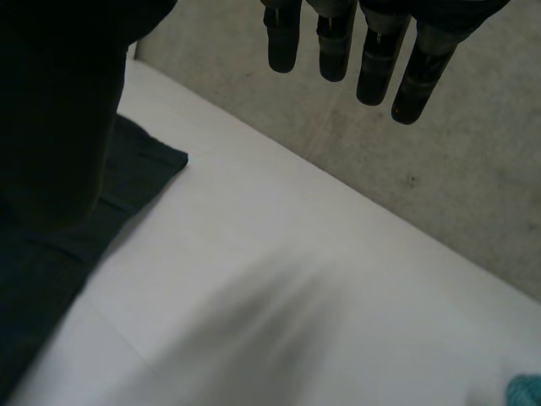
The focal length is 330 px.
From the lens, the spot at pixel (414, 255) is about 52.0 cm away.
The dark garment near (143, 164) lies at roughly 42.9 cm from the camera.
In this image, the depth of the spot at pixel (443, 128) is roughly 57.6 cm.
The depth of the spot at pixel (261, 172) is 55.8 cm.
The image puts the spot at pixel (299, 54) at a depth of 67.9 cm.
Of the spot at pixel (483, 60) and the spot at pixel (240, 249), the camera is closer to the spot at pixel (240, 249).
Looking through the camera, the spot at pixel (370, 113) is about 63.4 cm away.
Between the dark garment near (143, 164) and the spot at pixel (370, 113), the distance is 42.9 cm.
